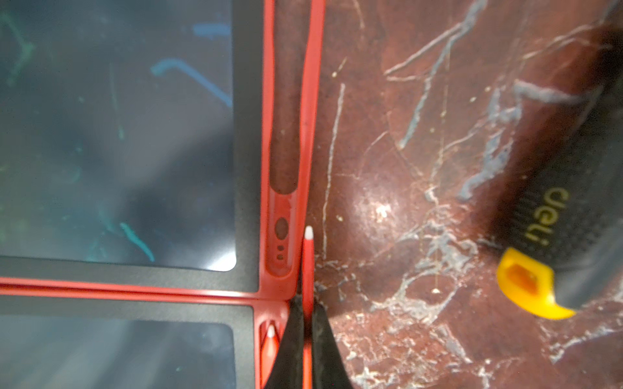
Length of the straight line joining the spot at 317,260 and the spot at 264,26, in centimetres? 7.7 cm.
Guess how far the spot at 264,26 is from the lens. (Unit: centimetres) 6.2 cm.
Would the spot at 509,167 be more than 20 cm from the camera in this shot? No.
Please tell me the depth of the spot at 91,320 as seen from the camera. (Unit: centimetres) 9.2 cm.
So how far away from us is the spot at 374,297 in this picture, in centimetres? 9.6 cm.
What is the depth value of the spot at 317,260, in centimetres? 8.9 cm.
